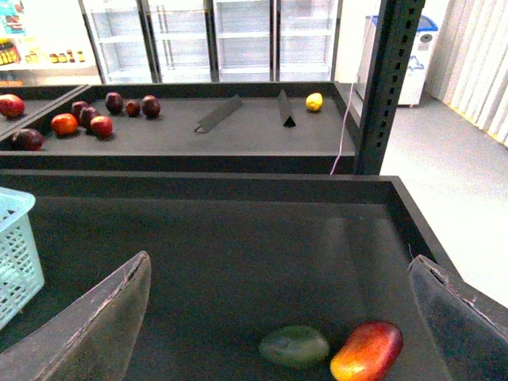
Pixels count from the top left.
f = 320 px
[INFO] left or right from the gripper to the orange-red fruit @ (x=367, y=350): right
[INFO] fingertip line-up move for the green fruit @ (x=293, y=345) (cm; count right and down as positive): [4.8, 35.2]
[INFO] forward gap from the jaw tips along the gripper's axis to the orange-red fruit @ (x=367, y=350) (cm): 20.1
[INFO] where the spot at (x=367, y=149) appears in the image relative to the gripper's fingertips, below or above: above
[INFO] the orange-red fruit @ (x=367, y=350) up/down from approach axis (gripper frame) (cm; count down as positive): 34.8
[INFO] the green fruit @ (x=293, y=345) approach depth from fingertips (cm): 21.2
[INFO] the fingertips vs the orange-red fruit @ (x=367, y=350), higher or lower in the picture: higher
